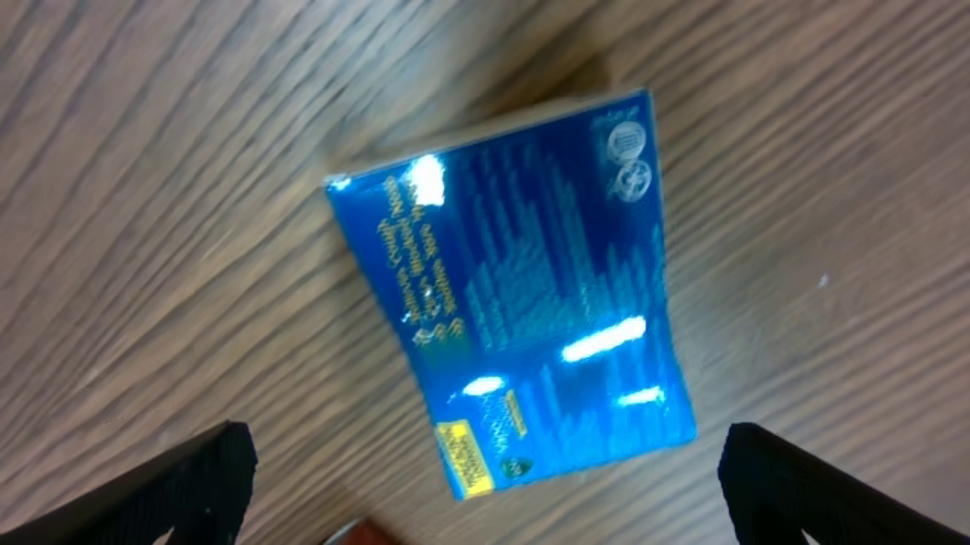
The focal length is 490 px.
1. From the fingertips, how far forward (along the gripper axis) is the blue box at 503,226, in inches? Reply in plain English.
The along-axis distance from the fingertips to the blue box at 503,226 works out to 1.8 in.
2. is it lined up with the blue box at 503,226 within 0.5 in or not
No.
